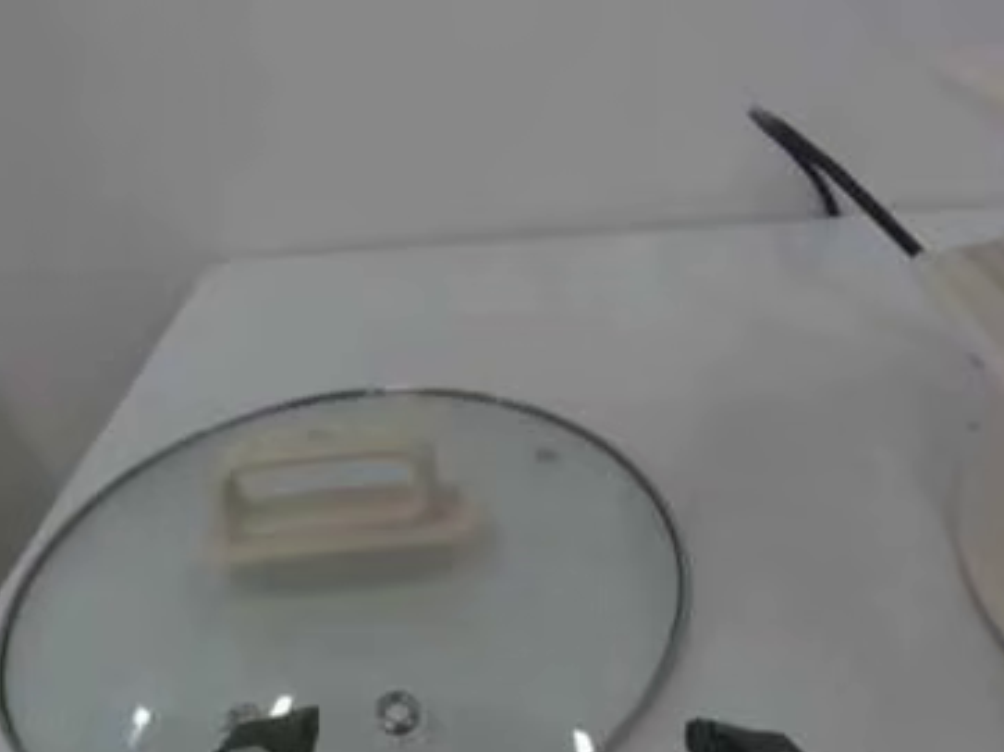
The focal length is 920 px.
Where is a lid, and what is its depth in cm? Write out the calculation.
Location: (392, 559)
Opposite edges: (5, 629), (686, 583)
Size in the image = √((686 - 5)² + (629 - 583)²) = 683 px
True size ≈ 27.5 cm
Distance from the camera = focal length × true size / size in the image = 920 × 27.5 / 683 = 37.0 cm
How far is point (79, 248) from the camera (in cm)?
65.9
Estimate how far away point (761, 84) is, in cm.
58.9
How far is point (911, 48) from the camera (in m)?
0.57
